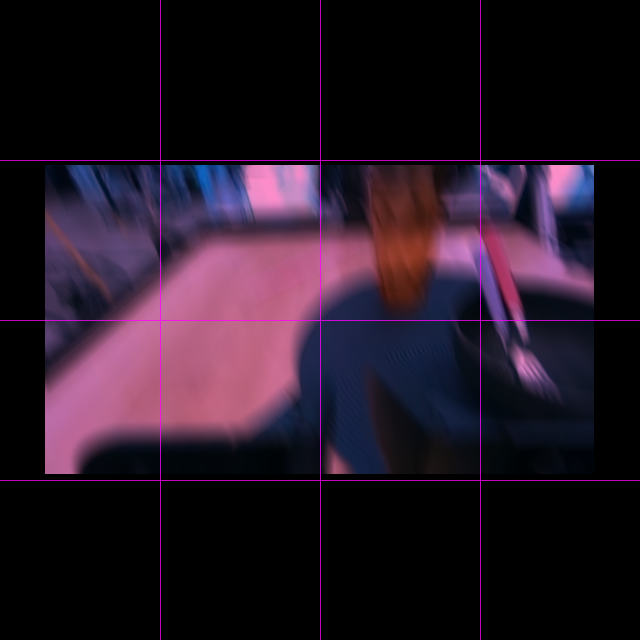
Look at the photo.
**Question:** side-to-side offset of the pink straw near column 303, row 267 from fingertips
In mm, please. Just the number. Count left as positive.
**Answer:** 45

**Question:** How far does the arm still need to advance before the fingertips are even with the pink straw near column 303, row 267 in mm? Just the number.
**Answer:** 413

